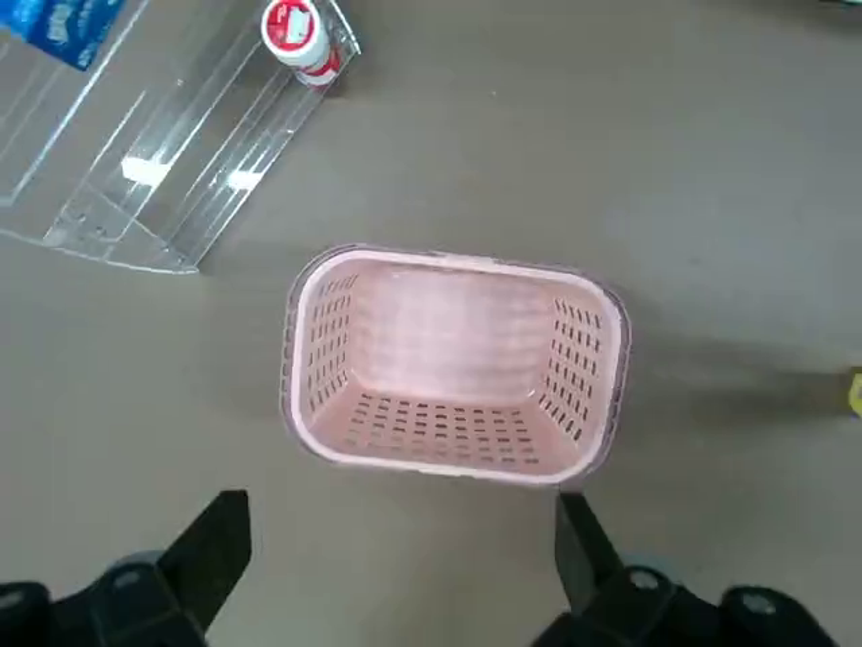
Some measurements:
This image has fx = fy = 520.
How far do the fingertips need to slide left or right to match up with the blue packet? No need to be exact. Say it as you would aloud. Left ten inches
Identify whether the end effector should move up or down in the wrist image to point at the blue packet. Up
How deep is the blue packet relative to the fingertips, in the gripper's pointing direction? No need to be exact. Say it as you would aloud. Nine inches
